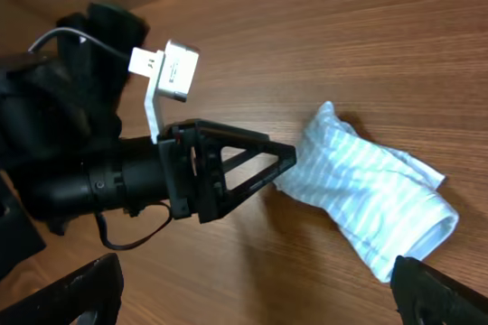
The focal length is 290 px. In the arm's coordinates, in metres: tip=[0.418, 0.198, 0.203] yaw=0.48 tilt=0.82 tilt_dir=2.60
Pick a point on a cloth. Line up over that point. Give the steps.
Cloth: at (353, 177)
Spot straight below the gripper: (370, 248)
Error right in the image ≈ -0.008 m
Error up in the image ≈ 0.061 m
Image right, in the arm's axes = (cos(yaw), sin(yaw)) = (cos(0.48), sin(0.48)) = (0.887, 0.462)
Image up, in the arm's axes = (-sin(yaw), cos(yaw)) = (-0.462, 0.887)
Move = error right × image right + error up × image up = -0.008 × (0.887, 0.462) + 0.061 × (-0.462, 0.887) = (-0.035, 0.050) m
Target = tip + move = (0.418, 0.198) + (-0.035, 0.050) = (0.383, 0.248) m
Distance to move = √((-0.035)² + 0.050²) = 0.061 m
Lined up before the move (within 0.02 m)? 0.061 ≥ 0.02, so no
